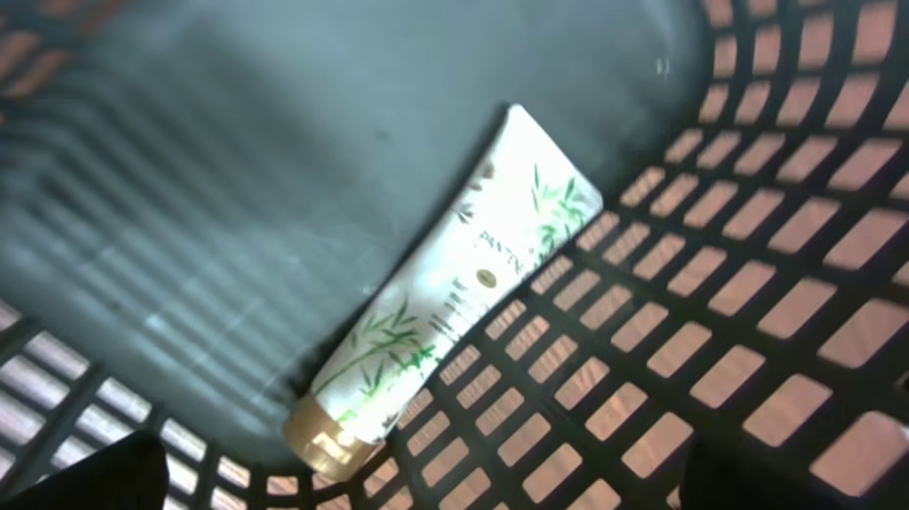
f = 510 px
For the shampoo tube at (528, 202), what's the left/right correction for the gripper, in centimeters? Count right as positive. 6.0
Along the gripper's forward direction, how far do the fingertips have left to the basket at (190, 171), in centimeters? 17.3
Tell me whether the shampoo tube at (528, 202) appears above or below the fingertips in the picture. above
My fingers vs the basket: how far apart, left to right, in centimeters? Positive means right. -11.0
